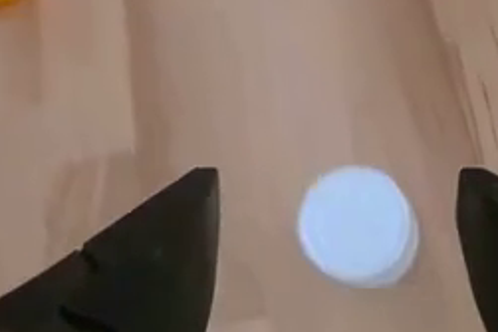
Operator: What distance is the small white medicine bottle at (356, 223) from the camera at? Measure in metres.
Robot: Approximately 0.183 m.
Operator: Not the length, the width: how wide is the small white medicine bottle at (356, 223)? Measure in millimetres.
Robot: Approximately 35 mm.
